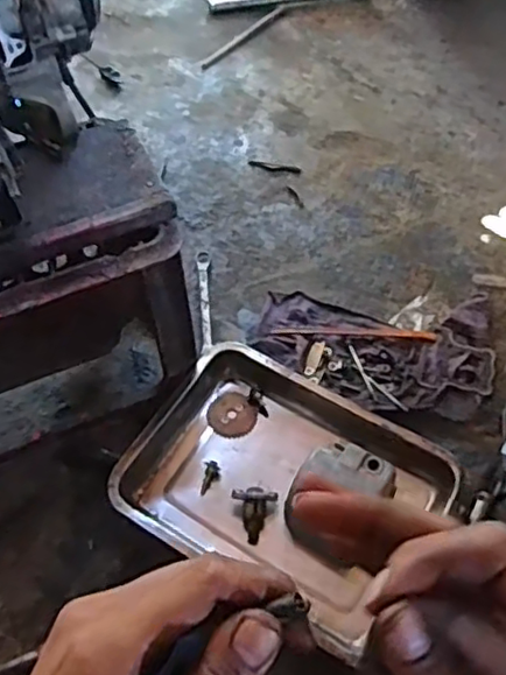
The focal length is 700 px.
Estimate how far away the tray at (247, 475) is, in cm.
82.5
